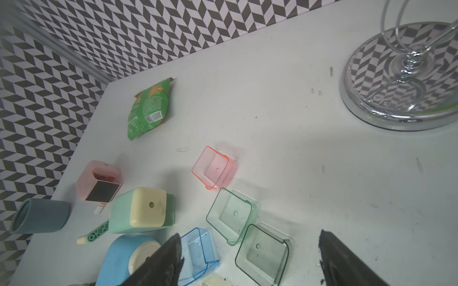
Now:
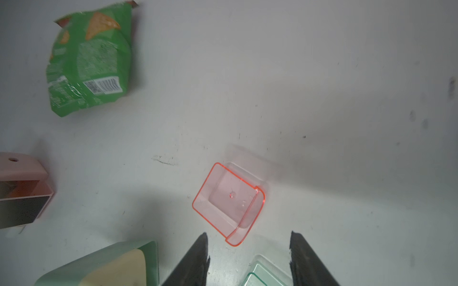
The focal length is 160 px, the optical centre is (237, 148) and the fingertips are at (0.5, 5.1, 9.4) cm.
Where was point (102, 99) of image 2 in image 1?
[152, 125]
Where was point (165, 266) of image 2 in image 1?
[179, 211]
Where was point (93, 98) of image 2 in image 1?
[148, 125]
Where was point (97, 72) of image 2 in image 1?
[151, 110]
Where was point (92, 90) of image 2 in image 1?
[148, 120]
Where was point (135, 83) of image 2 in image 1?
[170, 114]
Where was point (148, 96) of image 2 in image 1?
[176, 120]
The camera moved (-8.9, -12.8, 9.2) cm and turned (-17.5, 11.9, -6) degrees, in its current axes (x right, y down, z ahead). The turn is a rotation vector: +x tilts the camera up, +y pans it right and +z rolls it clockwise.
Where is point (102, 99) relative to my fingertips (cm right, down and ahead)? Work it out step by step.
In image 1: (152, 125)
Lens distortion: small
Without the rotation = (152, 125) rotated by (17.5, -11.9, 6) degrees = (96, 48)
Disparity in y = 48 - 99 = -51 px
Pixels from centre = 48 - 148 = -100 px
Depth = (focal length × move down - pixels from centre × move ahead) / disparity = (160 × (-12.8) - (-100) × 9.2) / (-51) = (-2048 - (-920)) / (-51) = -1128 / (-51) = 22.1 cm
Right of the camera ≈ -18.7 cm
Down from the camera ≈ -6.3 cm
Offset = (right, down, depth) - fingertips = (-18.7, -6.3, 22.1) - (0.5, 5.1, 9.4) = (-19.2, -11.4, 12.7) cm
Between the fingers? no
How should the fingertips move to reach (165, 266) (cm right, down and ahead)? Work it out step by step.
In image 1: (179, 211)
Lens distortion: small
Without the rotation = (179, 211) rotated by (17.5, -11.9, 6) degrees = (139, 154)
Disparity in y = 154 - 266 = -112 px
Pixels from centre = 154 - 148 = 6 px
Depth = (focal length × move down - pixels from centre × move ahead) / disparity = (160 × (-12.8) - 6 × 9.2) / (-112) = (-2048 - 55.2) / (-112) = -2103.2 / (-112) = 18.8 cm
Right of the camera ≈ -8.5 cm
Down from the camera ≈ 12.9 cm
Offset = (right, down, depth) - fingertips = (-8.5, 12.9, 18.8) - (0.5, 5.1, 9.4) = (-9.0, 7.8, 9.4) cm
Between the fingers? no
